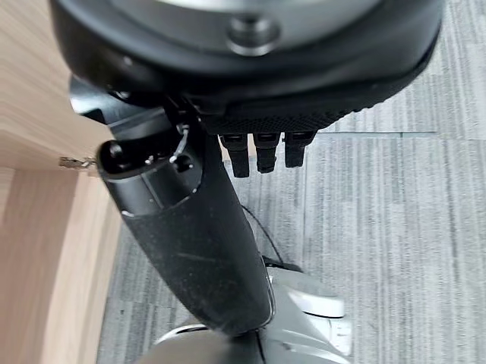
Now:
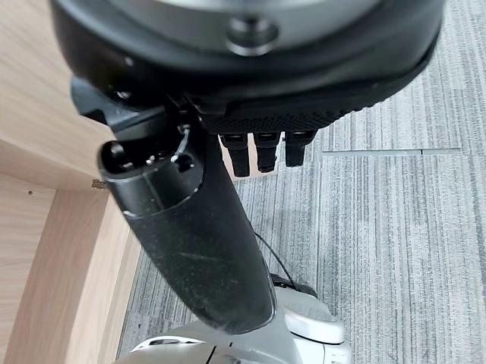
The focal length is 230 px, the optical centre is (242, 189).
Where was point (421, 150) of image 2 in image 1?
[400, 133]
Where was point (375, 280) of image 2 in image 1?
[357, 256]
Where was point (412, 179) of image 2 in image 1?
[392, 161]
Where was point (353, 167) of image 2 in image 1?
[338, 148]
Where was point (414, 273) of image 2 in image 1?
[392, 249]
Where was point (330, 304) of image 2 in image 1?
[316, 280]
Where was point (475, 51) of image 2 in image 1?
[453, 39]
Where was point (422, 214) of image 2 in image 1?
[400, 194]
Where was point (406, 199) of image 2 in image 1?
[386, 180]
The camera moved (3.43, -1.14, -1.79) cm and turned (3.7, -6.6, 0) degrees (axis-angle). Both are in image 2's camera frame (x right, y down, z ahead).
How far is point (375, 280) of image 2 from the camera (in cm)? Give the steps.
In image 1: (357, 256)
Lens distortion: small
Corrected for the turn = (357, 256) rotated by (-3.7, 6.6, 0) degrees = (395, 278)
Shift in x = 395 - 375 = 20 px
Pixels from centre = 395 - 242 = 153 px
Depth = (focal length * move right - pixels from centre * move ahead) / shift = (230 * 3.43 - 153 * (-1.79)) / 20 = (788.9 - (-273.87)) / 20 = 1062.77 / 20 = 53.1 cm
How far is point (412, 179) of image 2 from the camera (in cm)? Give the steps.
In image 1: (392, 161)
Lens distortion: small
Corrected for the turn = (392, 161) rotated by (-3.7, 6.6, 0) degrees = (432, 174)
Shift in x = 432 - 412 = 20 px
Pixels from centre = 432 - 242 = 190 px
Depth = (focal length * move right - pixels from centre * move ahead) / shift = (230 * 3.43 - 190 * (-1.79)) / 20 = (788.9 - (-340.1)) / 20 = 1129 / 20 = 56.5 cm
